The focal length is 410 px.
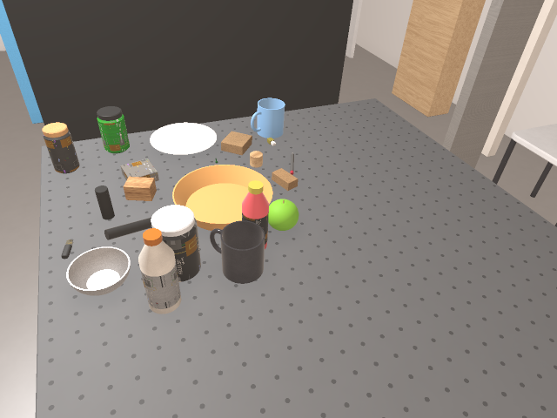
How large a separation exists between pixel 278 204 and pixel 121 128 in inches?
21.06

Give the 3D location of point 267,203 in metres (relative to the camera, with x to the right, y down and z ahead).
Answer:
(-0.024, -0.012, 0.840)

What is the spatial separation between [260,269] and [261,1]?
42.27 inches

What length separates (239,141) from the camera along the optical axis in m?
1.211

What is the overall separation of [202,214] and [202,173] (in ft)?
0.443

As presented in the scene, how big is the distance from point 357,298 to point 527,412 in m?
0.326

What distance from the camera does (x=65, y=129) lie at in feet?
3.387

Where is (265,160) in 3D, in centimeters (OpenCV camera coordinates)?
(-3.9, -14.1, 119.1)

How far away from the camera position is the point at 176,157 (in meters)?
1.181

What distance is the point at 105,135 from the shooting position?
1.138 m

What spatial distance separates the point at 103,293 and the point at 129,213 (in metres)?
0.266

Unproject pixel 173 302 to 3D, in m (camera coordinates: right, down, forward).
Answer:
(-0.194, 0.173, 0.753)

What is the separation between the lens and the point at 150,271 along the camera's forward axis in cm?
68.5

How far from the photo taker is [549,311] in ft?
2.649

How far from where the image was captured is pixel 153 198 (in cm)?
102.5

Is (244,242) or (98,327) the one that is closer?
(98,327)

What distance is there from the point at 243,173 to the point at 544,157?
1478mm

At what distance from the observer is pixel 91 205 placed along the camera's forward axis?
994 millimetres

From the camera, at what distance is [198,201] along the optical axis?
3.343ft
